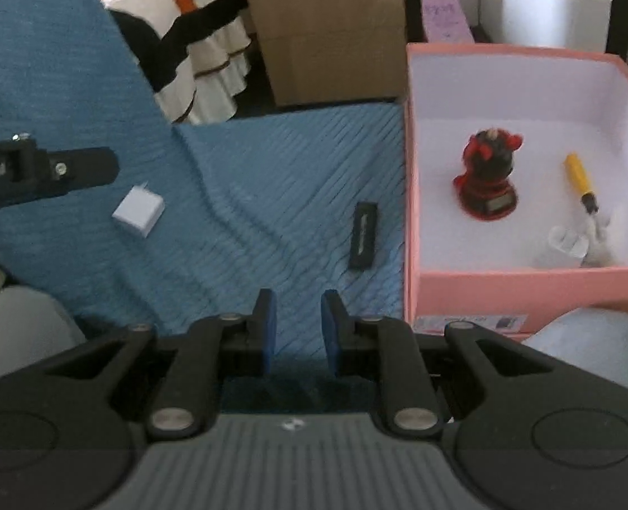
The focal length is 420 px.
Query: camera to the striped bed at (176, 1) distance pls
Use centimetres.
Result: 71.1 cm
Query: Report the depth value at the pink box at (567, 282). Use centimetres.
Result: 25.2 cm
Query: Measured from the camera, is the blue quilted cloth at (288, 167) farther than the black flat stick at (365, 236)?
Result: Yes
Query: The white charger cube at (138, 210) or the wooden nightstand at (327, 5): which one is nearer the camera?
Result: The white charger cube
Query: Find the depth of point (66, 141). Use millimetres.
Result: 421 mm
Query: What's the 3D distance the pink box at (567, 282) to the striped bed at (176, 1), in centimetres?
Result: 85.1 cm
